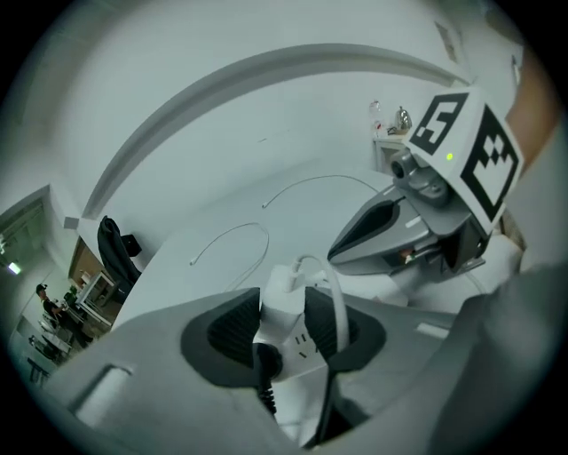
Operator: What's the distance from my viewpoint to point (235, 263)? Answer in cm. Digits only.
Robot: 27.5
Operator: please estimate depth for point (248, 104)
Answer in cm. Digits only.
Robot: 69.0
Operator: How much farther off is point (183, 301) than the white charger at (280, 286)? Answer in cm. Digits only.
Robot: 12.7
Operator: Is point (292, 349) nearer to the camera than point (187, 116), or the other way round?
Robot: point (292, 349)
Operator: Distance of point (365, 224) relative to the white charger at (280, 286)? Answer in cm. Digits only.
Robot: 11.5
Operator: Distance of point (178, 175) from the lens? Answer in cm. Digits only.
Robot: 86.5
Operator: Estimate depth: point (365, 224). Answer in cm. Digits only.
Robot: 13.9
